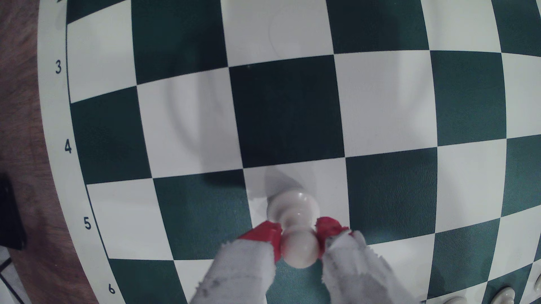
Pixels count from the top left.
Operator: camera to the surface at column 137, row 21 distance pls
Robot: 11.4 centimetres.
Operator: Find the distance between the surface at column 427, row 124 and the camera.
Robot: 12.1 centimetres.
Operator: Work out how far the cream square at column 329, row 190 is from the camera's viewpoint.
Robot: 12.8 centimetres.
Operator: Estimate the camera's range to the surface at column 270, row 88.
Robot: 12.0 centimetres.
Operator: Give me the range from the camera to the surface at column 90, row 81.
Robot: 12.0 centimetres.
